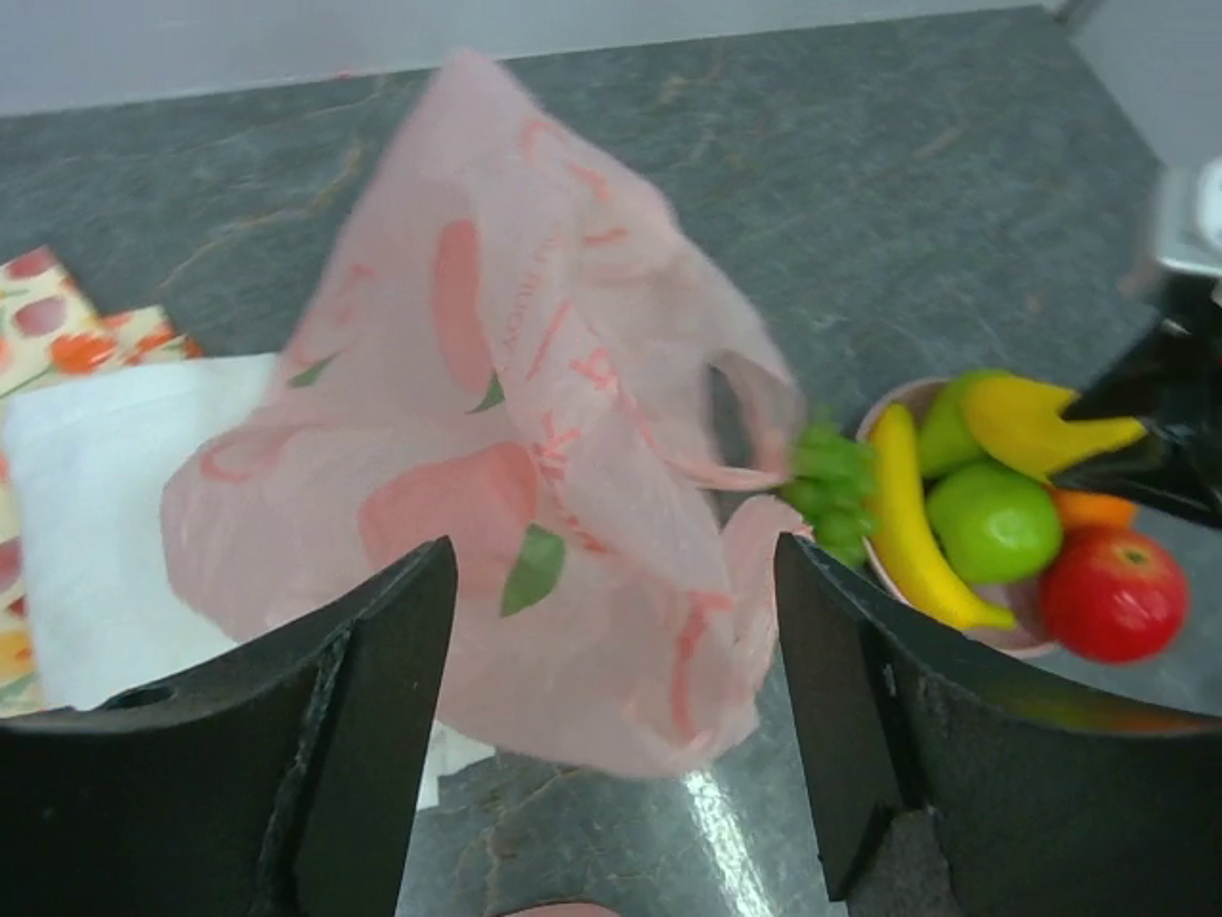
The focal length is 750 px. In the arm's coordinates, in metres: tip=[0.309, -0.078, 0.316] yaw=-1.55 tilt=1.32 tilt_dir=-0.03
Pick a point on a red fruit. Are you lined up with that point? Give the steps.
Red fruit: pixel (1114, 593)
Spot straight below the gripper: (519, 719)
Offset right in the picture: about 0.337 m
Offset up in the picture: about 0.065 m
Picture right, in the arm's axes = (cos(yaw), sin(yaw)) = (cos(-1.55), sin(-1.55)) = (0.021, -1.000)
Picture up, in the arm's axes = (-sin(yaw), cos(yaw)) = (1.000, 0.021)
Move = offset right * picture right + offset up * picture up = 0.337 * (0.021, -1.000) + 0.065 * (1.000, 0.021) = (0.072, -0.336) m
Target = tip + move = (0.309, -0.078) + (0.072, -0.336) = (0.381, -0.414) m
Length of the move = sqrt(0.072^2 + (-0.336)^2) = 0.344 m
Lined up (within 0.02 m)? 0.344 >= 0.02, so no
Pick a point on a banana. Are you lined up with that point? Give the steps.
Banana: pixel (905, 545)
Spot straight below the gripper: (519, 719)
Offset right in the picture: about 0.234 m
Offset up in the picture: about 0.103 m
Picture right, in the arm's axes = (cos(yaw), sin(yaw)) = (cos(-1.55), sin(-1.55)) = (0.021, -1.000)
Picture up, in the arm's axes = (-sin(yaw), cos(yaw)) = (1.000, 0.021)
Move = offset right * picture right + offset up * picture up = 0.234 * (0.021, -1.000) + 0.103 * (1.000, 0.021) = (0.108, -0.232) m
Target = tip + move = (0.309, -0.078) + (0.108, -0.232) = (0.417, -0.310) m
Length of the move = sqrt(0.108^2 + (-0.232)^2) = 0.256 m
Lined up (within 0.02 m)? 0.256 >= 0.02, so no
